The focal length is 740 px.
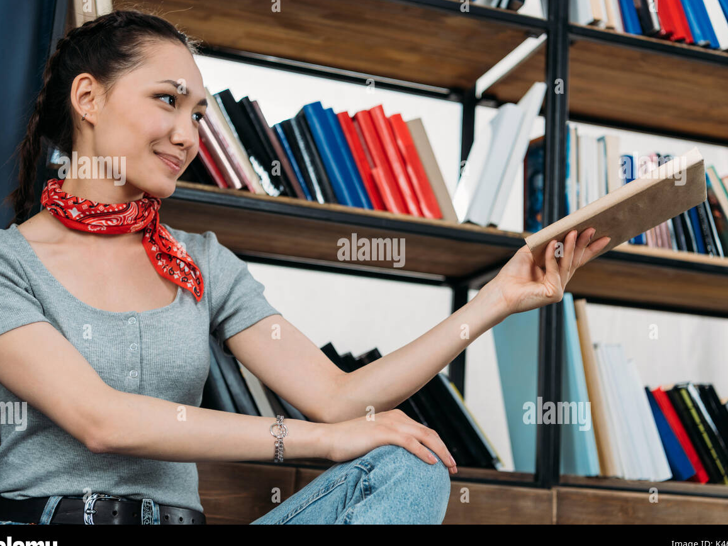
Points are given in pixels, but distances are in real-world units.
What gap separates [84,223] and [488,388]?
49.2 inches

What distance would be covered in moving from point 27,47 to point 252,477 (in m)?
0.90

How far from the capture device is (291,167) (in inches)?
59.7

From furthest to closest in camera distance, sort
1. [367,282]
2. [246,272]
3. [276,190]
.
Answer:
[367,282] > [276,190] > [246,272]

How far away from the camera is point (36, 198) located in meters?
1.37

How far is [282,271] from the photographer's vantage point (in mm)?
1911

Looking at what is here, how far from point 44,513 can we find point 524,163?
125 centimetres

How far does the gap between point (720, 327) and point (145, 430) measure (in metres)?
1.83

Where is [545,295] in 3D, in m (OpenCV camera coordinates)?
(0.28, 0.03, 1.12)

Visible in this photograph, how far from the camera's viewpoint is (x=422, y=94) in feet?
6.61

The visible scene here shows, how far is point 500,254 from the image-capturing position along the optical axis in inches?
65.8

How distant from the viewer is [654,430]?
1638 millimetres

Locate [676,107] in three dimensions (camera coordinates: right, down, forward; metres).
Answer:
(0.85, -0.45, 2.01)

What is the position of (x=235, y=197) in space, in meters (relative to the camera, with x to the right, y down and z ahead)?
(-0.25, -0.14, 1.42)

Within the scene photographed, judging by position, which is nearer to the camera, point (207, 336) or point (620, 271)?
point (207, 336)

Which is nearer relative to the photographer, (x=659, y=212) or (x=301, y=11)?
(x=659, y=212)

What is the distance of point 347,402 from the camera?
3.68ft

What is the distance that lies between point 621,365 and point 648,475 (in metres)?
0.24

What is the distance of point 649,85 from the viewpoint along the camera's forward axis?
1887 millimetres

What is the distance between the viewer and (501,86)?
193 cm

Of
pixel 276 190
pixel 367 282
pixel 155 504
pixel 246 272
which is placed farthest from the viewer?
pixel 367 282

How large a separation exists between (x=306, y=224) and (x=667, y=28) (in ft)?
3.23

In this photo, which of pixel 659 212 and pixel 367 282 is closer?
pixel 659 212
